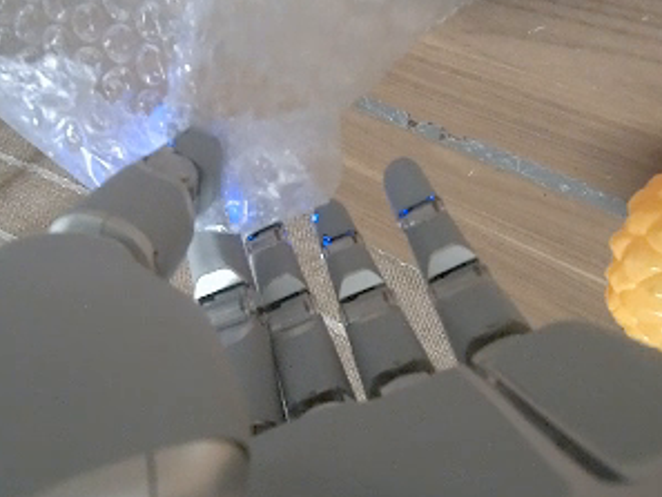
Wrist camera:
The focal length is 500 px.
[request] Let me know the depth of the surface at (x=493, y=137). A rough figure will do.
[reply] 33 cm
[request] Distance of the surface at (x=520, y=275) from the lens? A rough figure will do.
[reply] 47 cm
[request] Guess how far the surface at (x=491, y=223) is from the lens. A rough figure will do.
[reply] 42 cm
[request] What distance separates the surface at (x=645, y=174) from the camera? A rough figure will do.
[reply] 29 cm
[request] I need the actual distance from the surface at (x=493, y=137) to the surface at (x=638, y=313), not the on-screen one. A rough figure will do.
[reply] 13 cm
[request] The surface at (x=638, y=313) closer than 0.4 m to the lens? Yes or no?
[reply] Yes
